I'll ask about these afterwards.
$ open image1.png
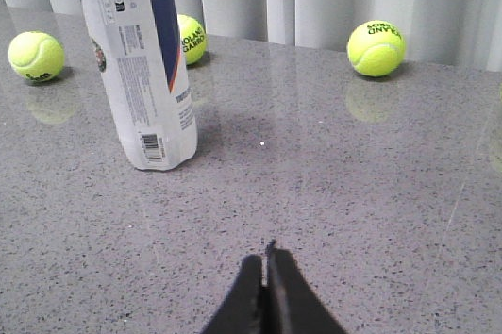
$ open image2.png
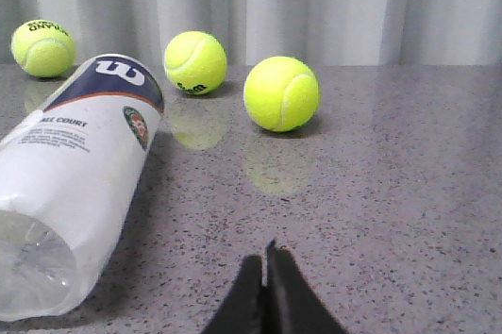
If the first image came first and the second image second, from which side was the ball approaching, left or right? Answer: right
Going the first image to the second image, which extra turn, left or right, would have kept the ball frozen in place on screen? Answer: left
